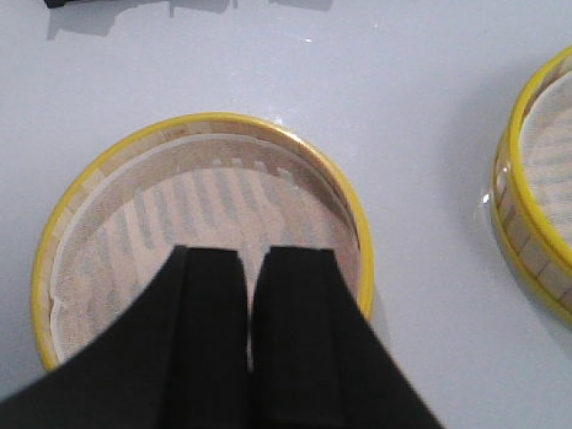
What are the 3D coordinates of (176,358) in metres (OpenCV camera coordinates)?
(-0.015, 0.019, 0.084)

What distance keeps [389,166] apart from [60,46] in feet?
1.09

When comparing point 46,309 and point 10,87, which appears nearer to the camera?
point 46,309

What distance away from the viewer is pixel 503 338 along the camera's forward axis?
15.99 inches

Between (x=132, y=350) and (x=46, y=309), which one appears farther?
(x=46, y=309)

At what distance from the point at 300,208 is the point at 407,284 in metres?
0.09

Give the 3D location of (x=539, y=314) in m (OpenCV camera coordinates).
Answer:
(0.163, 0.063, 0.410)

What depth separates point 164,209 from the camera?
1.478ft

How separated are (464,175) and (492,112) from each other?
6.0cm

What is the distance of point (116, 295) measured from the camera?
42.3cm

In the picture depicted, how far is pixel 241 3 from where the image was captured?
55.4cm

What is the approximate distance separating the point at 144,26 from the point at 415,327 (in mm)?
362

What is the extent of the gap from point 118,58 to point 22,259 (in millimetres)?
201

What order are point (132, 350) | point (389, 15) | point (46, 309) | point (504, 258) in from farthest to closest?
point (389, 15) → point (504, 258) → point (46, 309) → point (132, 350)

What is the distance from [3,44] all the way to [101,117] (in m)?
0.15

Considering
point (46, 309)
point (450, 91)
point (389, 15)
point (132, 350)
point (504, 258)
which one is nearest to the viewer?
point (132, 350)

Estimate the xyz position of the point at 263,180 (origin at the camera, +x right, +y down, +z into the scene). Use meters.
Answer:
(-0.016, -0.026, 0.447)

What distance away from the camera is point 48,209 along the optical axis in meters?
0.49

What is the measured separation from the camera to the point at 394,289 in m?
0.43

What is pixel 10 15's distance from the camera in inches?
22.85

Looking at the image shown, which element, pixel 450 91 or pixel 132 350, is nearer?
pixel 132 350

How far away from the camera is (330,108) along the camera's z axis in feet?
1.63

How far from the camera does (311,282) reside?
0.10 meters
